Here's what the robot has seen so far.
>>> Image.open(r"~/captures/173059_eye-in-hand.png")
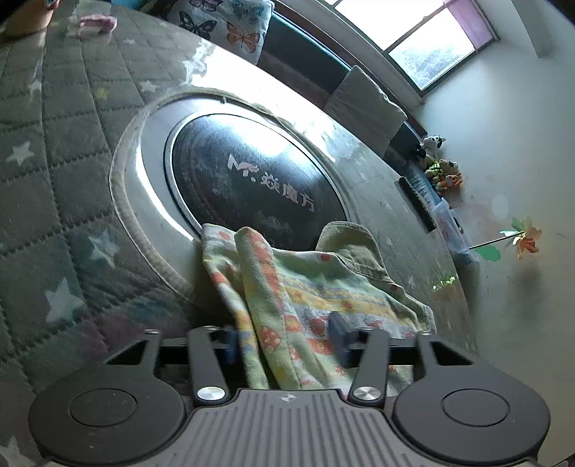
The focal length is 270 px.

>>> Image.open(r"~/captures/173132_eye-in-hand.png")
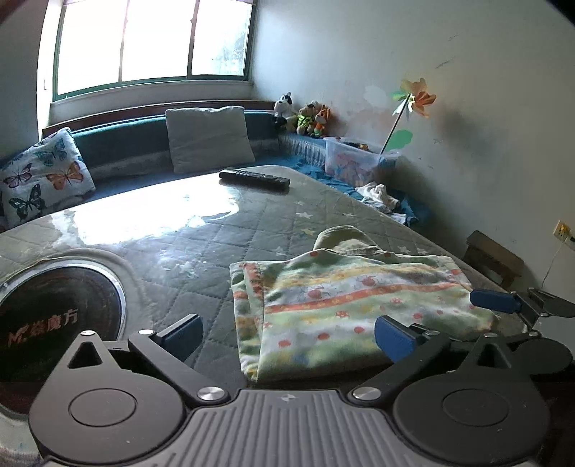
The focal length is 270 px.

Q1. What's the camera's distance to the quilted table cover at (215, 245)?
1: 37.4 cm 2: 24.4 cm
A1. 1

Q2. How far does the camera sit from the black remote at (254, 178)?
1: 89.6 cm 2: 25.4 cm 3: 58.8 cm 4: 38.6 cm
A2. 3

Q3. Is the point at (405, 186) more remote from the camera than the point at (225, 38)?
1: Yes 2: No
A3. 2

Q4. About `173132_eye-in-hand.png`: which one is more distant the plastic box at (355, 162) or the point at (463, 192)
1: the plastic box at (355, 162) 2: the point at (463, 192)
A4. 1

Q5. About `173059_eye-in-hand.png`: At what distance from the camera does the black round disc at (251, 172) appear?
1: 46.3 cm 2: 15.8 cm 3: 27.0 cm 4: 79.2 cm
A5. 3

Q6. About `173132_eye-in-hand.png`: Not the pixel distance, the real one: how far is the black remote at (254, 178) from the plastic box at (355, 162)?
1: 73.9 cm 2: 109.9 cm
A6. 2

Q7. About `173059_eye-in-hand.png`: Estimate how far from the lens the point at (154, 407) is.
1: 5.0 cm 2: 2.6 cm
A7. 1

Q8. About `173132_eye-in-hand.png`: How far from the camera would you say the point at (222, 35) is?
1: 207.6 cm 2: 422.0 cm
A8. 1

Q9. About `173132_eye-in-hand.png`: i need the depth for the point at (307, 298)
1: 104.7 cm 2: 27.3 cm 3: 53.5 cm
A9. 2

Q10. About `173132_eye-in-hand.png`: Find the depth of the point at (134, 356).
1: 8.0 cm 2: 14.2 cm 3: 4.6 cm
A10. 1

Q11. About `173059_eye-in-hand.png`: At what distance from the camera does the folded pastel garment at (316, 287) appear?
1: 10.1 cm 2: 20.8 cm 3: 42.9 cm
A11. 2

